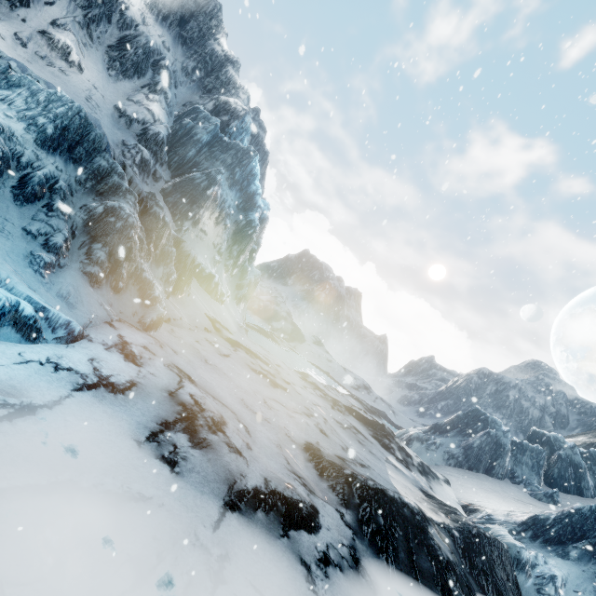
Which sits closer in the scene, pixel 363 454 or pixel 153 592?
pixel 153 592

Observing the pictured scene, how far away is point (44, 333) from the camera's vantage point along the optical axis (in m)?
6.36

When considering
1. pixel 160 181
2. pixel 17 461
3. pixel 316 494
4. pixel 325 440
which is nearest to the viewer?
pixel 17 461

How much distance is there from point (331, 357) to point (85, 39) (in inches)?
2146

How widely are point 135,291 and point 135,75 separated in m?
22.4

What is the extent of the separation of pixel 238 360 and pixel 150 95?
883 inches

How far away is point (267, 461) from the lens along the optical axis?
303 inches

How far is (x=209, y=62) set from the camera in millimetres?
31891

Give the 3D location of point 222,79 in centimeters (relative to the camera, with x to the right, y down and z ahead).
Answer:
(-826, -2377, 3244)

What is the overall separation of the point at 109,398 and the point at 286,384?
12267mm

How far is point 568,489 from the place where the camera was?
1047 inches

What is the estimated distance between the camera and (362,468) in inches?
436

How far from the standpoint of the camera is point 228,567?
4551 mm

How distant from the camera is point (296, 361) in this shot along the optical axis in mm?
39438

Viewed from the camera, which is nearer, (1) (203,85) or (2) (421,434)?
(2) (421,434)

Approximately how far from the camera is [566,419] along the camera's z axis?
6425cm

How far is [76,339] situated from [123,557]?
493 cm

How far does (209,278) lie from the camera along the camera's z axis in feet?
70.7

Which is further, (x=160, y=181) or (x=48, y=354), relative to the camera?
(x=160, y=181)

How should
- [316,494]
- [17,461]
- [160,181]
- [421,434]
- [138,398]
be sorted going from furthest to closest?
[421,434], [160,181], [316,494], [138,398], [17,461]

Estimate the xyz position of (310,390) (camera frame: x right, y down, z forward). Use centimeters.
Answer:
(88, 648, 2083)

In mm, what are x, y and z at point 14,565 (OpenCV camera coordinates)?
(-2942, 2778, 3092)

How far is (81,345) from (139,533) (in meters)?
4.60
